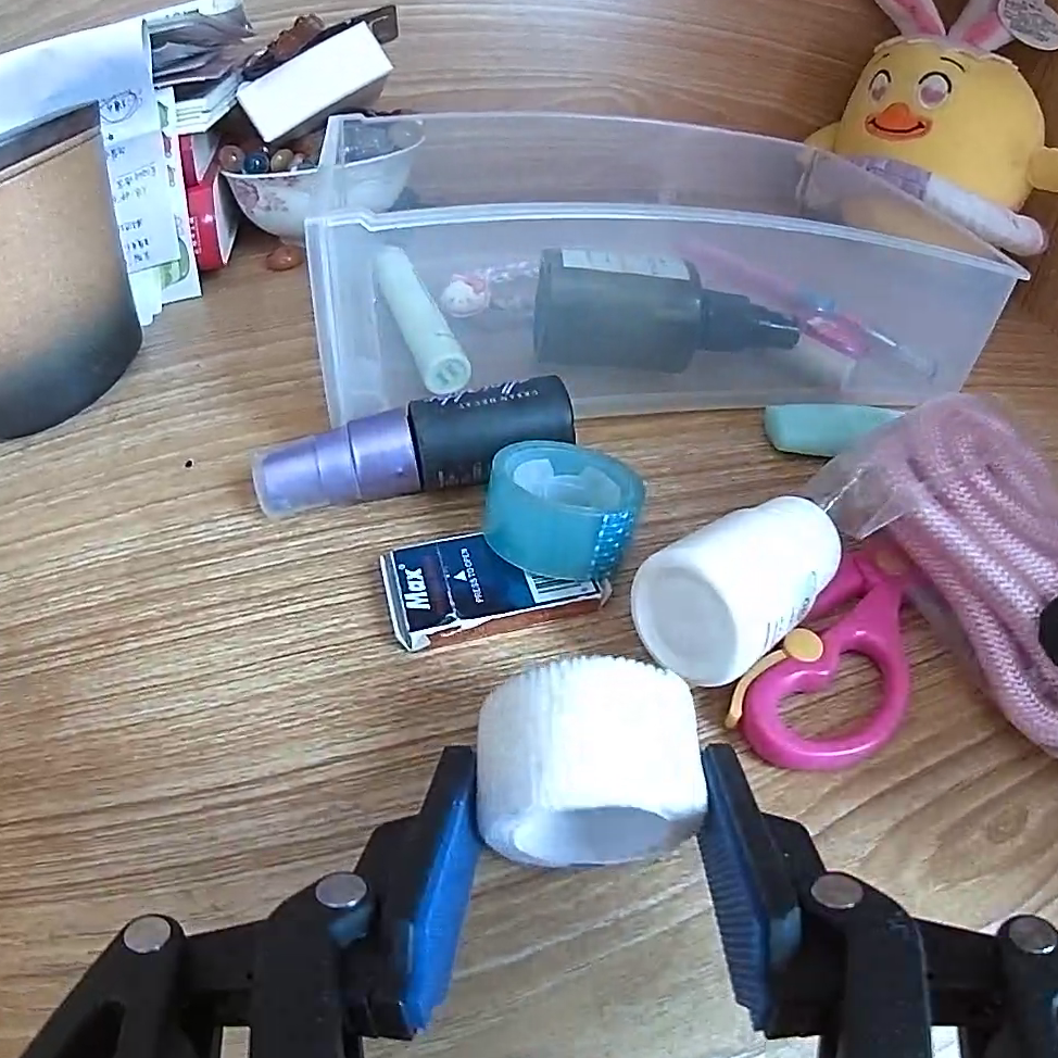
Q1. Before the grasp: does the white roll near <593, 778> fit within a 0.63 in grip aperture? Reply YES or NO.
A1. NO

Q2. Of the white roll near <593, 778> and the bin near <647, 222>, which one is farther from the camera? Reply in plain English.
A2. It would be the bin.

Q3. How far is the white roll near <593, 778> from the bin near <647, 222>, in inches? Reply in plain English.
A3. Close to 5.5 in.

